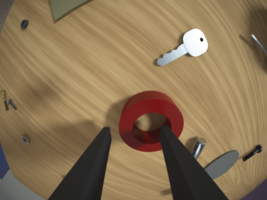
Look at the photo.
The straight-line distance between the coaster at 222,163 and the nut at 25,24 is 34 centimetres.
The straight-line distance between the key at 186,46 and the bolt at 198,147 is 10 centimetres.
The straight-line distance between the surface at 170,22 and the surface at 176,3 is 2 centimetres.
